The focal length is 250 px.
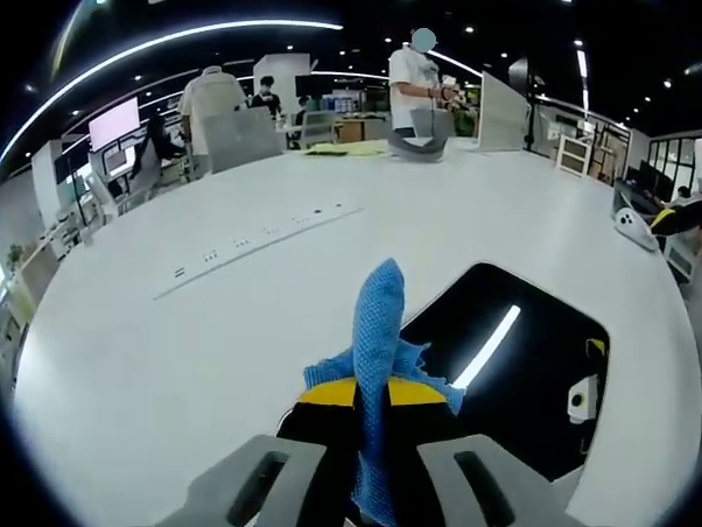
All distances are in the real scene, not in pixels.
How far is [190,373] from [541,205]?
57.0 cm

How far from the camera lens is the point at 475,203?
0.355 metres

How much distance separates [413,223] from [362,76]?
6650 mm

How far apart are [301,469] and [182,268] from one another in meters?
0.279

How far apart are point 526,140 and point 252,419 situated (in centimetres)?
220.5

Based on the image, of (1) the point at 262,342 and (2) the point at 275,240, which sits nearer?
(1) the point at 262,342

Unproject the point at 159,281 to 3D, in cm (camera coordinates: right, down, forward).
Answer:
(-22.8, 1.9, 22.7)

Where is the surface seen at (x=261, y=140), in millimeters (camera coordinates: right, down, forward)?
(-549, -747, 1298)

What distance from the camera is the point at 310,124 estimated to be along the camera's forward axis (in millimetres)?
2524

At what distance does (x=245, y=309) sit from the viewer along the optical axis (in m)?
0.189

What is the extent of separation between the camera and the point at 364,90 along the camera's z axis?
501.2 centimetres

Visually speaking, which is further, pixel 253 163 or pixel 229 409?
pixel 253 163

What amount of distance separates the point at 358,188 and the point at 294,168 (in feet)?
0.867

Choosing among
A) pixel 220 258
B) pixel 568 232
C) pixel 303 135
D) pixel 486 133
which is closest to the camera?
pixel 220 258

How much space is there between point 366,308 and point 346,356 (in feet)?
0.085

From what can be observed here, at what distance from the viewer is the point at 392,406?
77 mm

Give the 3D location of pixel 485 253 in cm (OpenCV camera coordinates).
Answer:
(14.4, -1.1, 23.7)

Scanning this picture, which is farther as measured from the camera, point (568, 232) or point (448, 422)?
point (568, 232)

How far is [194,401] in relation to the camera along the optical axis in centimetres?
11.9

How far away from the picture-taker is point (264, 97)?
313.2 centimetres

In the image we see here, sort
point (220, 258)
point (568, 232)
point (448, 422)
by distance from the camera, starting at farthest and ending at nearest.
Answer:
point (568, 232), point (220, 258), point (448, 422)

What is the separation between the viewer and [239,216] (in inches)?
13.88

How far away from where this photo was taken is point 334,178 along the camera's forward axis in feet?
1.561
